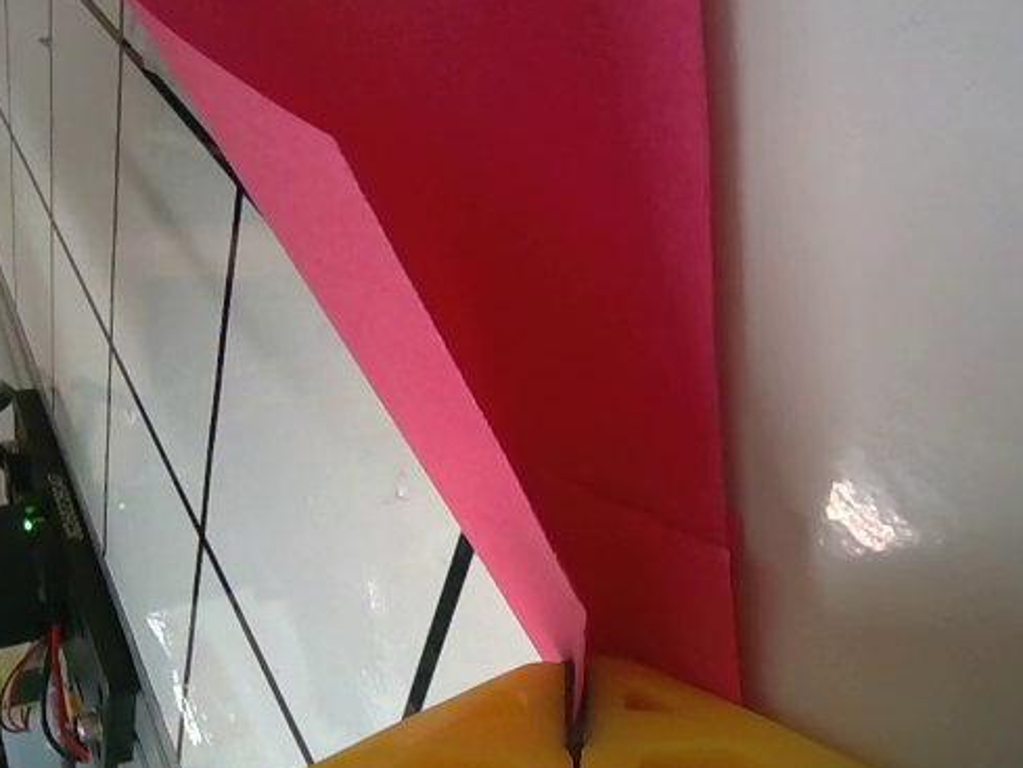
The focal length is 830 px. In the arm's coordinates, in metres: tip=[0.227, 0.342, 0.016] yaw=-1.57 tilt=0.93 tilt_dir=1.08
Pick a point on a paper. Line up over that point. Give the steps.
Paper: pixel (446, 86)
Where the gripper would land: (619, 693)
Gap right in the picture ~ -0.007 m
Gap up in the picture ~ 0.068 m
Picture right, in the arm's axes = (cos(yaw), sin(yaw)) = (cos(-1.57), sin(-1.57)) = (0.001, -1.000)
Picture up, in the arm's axes = (-sin(yaw), cos(yaw)) = (1.000, 0.001)
Move = gap right * picture right + gap up * picture up = -0.007 * (0.001, -1.000) + 0.068 * (1.000, 0.001) = (0.068, 0.007) m
Goal = tip + move = (0.227, 0.342) + (0.068, 0.007) = (0.295, 0.349) m
Distance to move = sqrt(0.068**2 + 0.007**2) = 0.068 m
Lined up before moving (within 0.02 m)? 0.068 >= 0.02, so no
